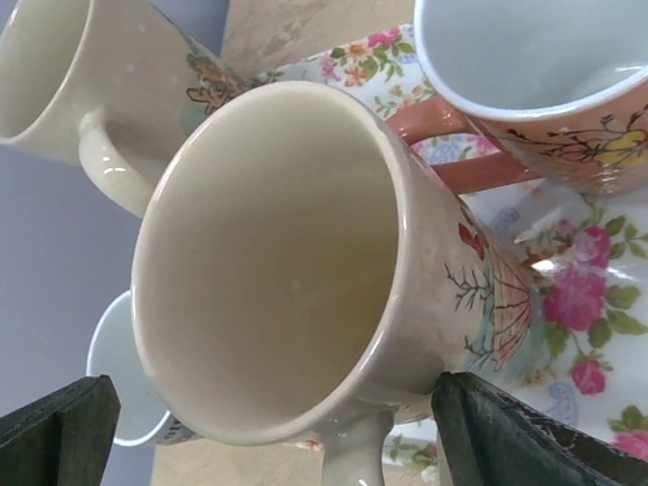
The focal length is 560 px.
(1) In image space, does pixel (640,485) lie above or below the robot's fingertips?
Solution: below
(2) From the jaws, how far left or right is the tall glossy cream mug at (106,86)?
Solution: left: 7.5 cm
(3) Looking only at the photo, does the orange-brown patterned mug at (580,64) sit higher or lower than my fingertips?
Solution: higher
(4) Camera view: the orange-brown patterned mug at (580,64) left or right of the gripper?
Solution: right
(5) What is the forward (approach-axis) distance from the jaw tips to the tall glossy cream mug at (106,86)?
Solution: roughly 13.6 cm
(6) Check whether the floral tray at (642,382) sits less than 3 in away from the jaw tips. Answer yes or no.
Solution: no
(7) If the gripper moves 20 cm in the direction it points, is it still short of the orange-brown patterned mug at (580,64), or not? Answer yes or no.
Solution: no
